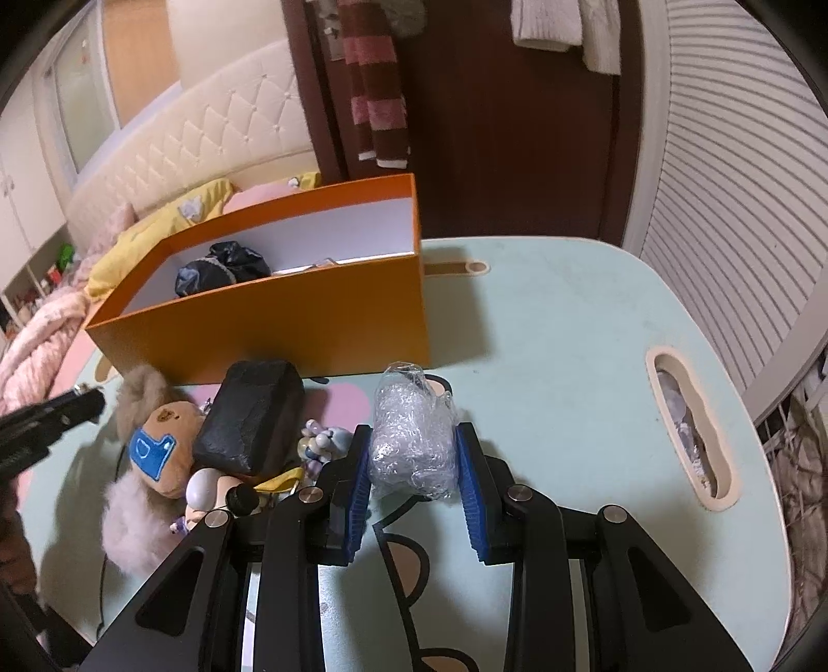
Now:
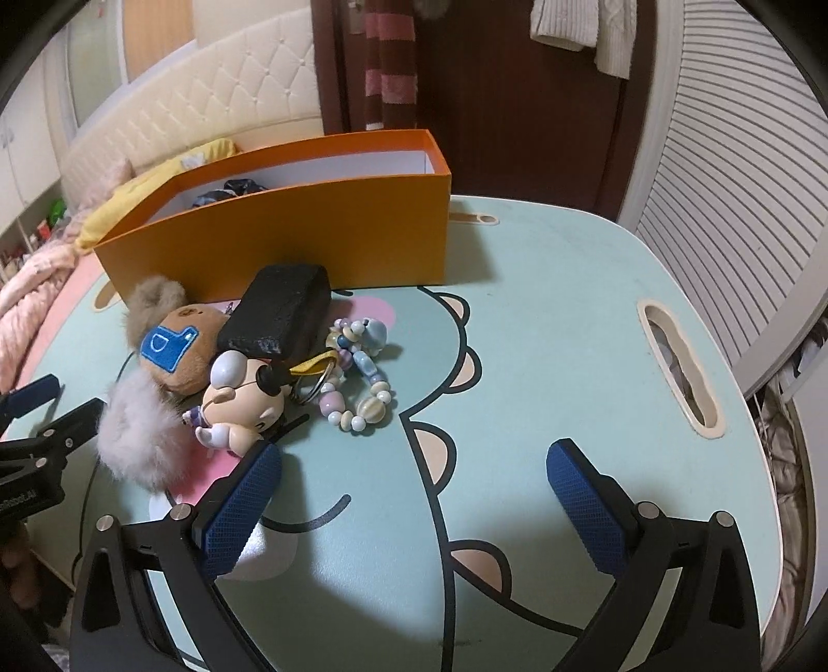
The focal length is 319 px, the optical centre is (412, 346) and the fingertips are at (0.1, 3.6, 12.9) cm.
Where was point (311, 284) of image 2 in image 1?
[276, 389]
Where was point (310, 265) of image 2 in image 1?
[278, 363]
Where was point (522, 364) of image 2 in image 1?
[515, 450]
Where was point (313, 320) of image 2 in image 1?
[286, 420]
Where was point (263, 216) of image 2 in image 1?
[236, 308]
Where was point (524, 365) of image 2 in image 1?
[517, 451]
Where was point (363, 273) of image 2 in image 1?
[340, 359]
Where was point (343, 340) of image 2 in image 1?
[310, 453]
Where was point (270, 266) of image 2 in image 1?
[240, 362]
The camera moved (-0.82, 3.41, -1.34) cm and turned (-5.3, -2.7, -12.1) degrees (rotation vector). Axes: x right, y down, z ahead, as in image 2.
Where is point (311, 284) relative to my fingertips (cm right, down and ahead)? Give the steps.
Match in image 1: (276, 389)
Lens distortion: too large to triangulate
Estimated depth ≈ 14.8 cm
Right of the camera ≈ -4.9 cm
Down from the camera ≈ -3.1 cm
From the fingertips = (right, down, depth) - fingertips = (-4.9, -3.1, 14.8) - (0.1, 3.6, 12.9) = (-5.0, -6.7, 1.9) cm
Would closing now pinch that exact spot? no
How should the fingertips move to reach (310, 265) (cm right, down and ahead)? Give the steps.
Match in image 1: (278, 363)
Lens distortion: too large to triangulate
Estimated depth ≈ 15.7 cm
Right of the camera ≈ -5.3 cm
Down from the camera ≈ -4.2 cm
From the fingertips = (right, down, depth) - fingertips = (-5.3, -4.2, 15.7) - (0.1, 3.6, 12.9) = (-5.4, -7.8, 2.8) cm
Would closing now pinch that exact spot? no
